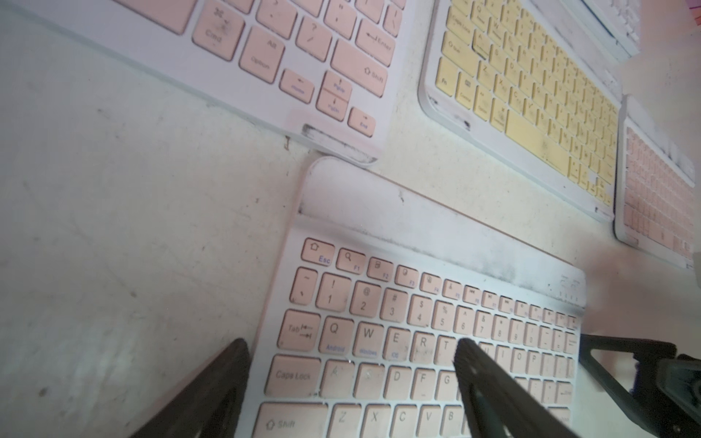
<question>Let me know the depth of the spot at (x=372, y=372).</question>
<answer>Looks like 11.8 cm.</answer>
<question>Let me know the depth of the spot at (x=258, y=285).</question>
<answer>Looks like 9.9 cm.</answer>
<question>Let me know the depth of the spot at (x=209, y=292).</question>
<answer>Looks like 9.2 cm.</answer>
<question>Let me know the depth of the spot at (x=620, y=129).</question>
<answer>Looks like 26.1 cm.</answer>
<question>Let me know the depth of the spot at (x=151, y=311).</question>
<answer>Looks like 8.4 cm.</answer>
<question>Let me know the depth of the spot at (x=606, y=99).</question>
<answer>Looks like 24.4 cm.</answer>
